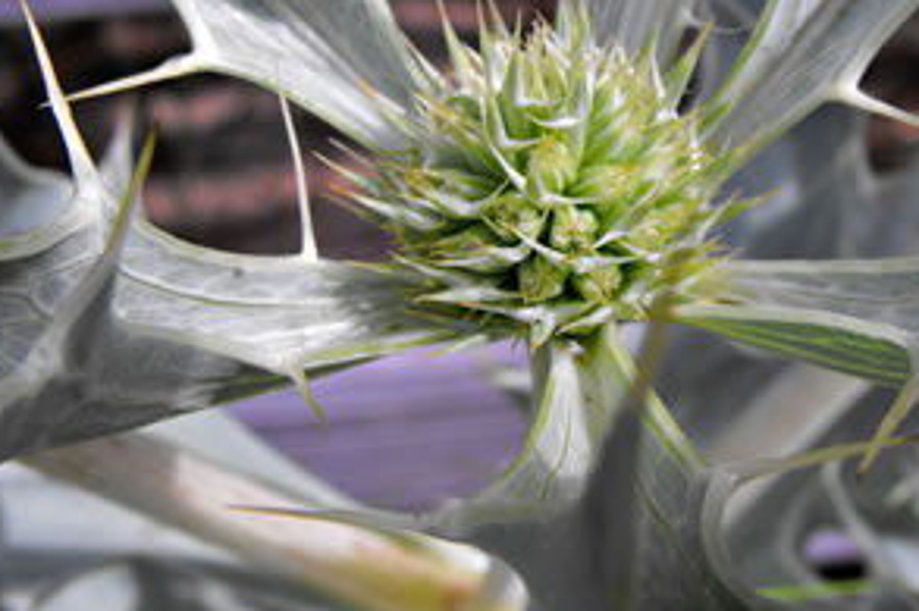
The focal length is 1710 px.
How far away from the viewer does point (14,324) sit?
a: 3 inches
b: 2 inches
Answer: a
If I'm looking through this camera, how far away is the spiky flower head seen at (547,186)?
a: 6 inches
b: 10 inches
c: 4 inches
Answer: c
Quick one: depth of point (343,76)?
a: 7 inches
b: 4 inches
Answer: b
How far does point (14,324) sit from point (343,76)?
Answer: 1 inch
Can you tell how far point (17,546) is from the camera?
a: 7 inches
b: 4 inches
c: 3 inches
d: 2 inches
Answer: b
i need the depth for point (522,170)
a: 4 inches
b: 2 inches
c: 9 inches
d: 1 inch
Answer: a
